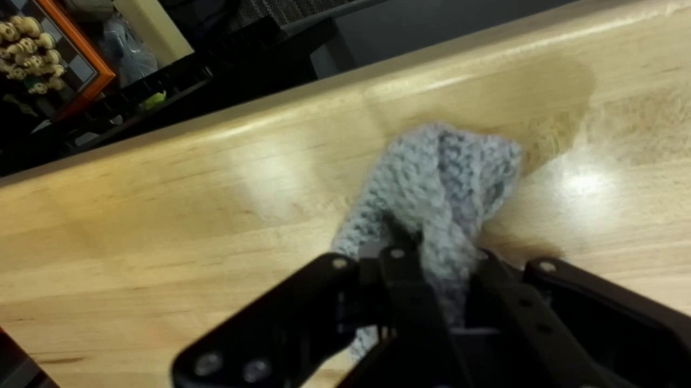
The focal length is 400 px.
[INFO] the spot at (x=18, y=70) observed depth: 30.5 inches
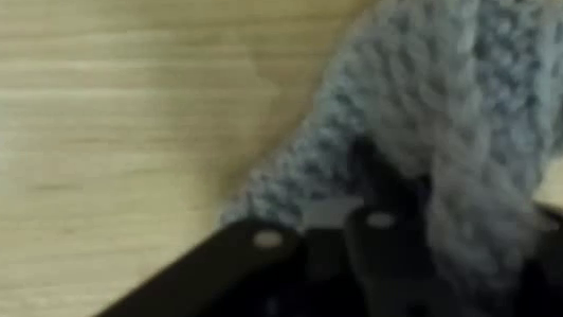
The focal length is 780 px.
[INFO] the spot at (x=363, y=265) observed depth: 4.5 inches
